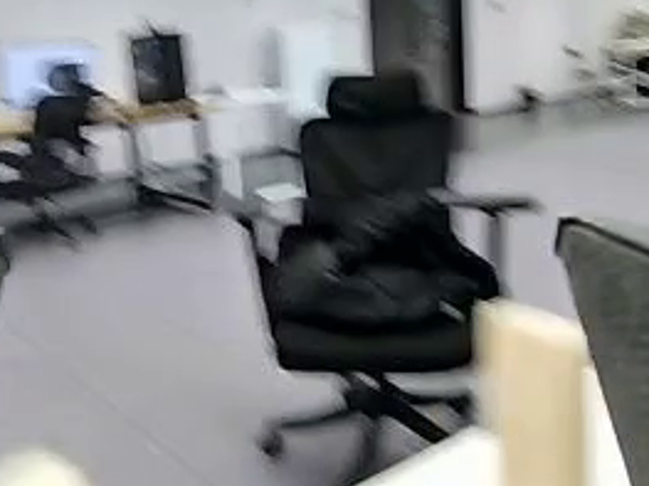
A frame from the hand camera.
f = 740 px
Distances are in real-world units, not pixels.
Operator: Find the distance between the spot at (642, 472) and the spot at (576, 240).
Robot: 2.8 cm.
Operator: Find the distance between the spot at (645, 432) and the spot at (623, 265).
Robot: 1.8 cm.
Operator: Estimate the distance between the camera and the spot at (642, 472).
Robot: 8.5 cm.
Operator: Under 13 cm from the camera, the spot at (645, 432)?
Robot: Yes.
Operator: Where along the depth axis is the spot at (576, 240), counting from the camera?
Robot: 9.8 cm.
